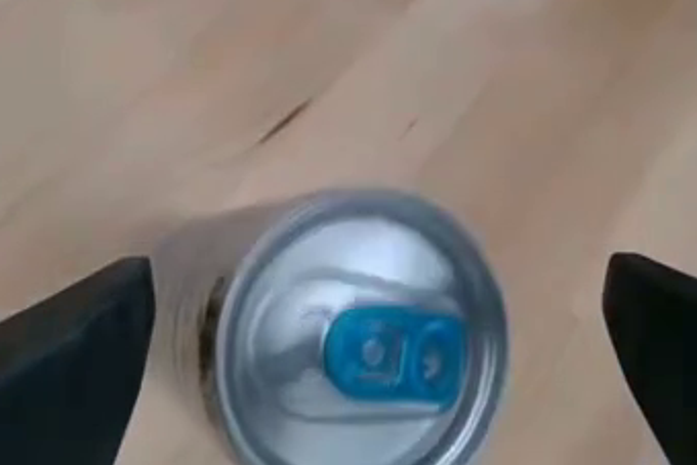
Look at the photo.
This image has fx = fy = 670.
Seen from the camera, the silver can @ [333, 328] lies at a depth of one hundred millimetres.
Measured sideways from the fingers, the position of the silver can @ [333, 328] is eight millimetres to the left.
